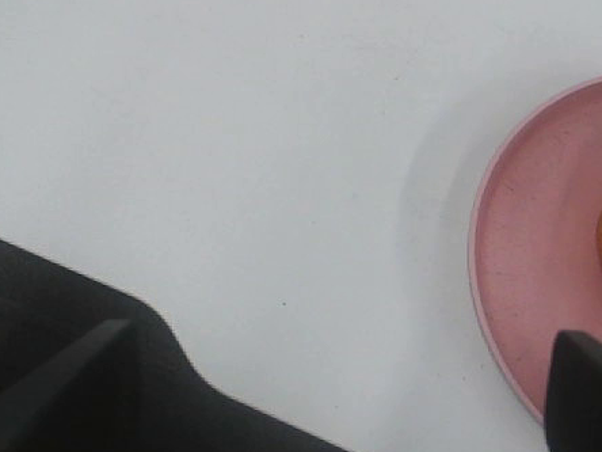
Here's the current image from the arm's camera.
Relative to the camera, the round pink plate at 549,223 sits at a depth of 332 mm.
In camera coordinates, the point at 247,274 has a depth of 343 mm.
The point at 416,224 appears at a camera distance of 341 mm.
As the crow flies, the round pink plate at 549,223 to the point at 258,335 is 155 mm.
The estimated depth of the point at 454,449 from the camera is 315 mm.
